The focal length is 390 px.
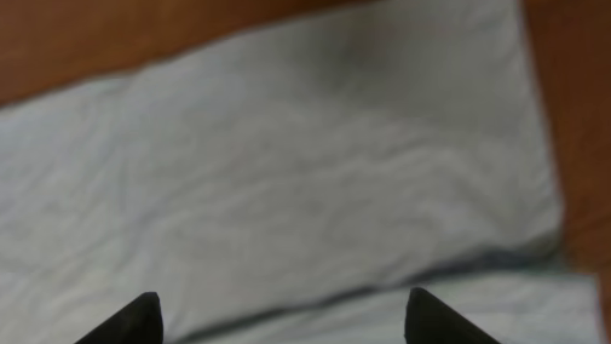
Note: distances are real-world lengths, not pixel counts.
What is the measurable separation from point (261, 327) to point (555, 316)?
0.164 m

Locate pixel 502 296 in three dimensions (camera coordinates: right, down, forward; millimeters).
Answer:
(109, 69, 222)

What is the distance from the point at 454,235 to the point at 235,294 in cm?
13.2

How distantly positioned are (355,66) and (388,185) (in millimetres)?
71

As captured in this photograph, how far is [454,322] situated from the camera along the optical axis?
0.075 metres

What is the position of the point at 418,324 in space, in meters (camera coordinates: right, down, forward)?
(0.025, 0.034, 0.088)

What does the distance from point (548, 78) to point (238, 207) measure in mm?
186

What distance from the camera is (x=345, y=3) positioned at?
229 millimetres

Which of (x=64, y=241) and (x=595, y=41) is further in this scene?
(x=64, y=241)

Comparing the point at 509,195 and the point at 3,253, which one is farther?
the point at 3,253

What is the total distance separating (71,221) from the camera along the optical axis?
0.244 meters

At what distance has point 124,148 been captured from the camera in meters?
0.241

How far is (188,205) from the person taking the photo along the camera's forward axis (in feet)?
0.780

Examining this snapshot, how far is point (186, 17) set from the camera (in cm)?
23.7

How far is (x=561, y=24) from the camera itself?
8.63 inches

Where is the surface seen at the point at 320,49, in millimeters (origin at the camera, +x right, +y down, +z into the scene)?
(8, -71, 230)

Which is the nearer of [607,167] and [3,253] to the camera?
[607,167]

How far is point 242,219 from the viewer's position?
0.771ft

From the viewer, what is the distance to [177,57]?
238mm

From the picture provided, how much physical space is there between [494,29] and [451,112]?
50 millimetres

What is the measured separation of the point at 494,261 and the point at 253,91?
167mm
